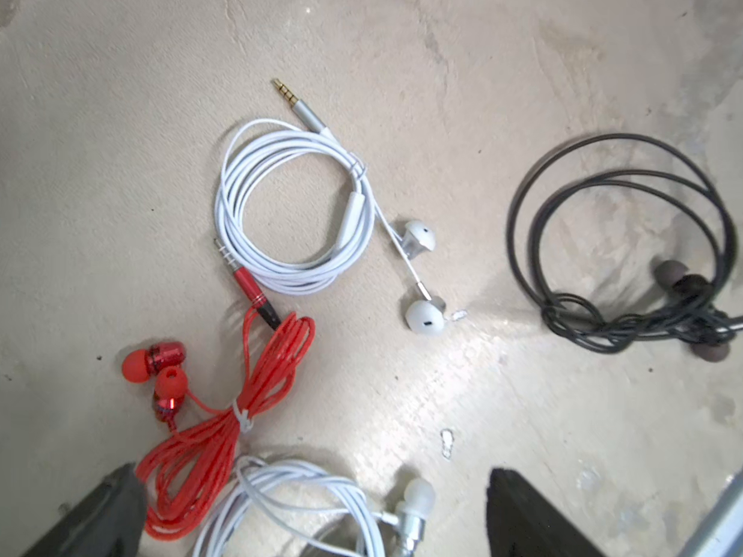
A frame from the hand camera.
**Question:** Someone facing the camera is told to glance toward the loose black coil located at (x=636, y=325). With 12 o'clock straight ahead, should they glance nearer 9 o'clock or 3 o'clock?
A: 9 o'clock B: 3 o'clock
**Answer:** A

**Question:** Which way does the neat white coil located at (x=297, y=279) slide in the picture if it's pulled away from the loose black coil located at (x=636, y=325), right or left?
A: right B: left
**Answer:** B

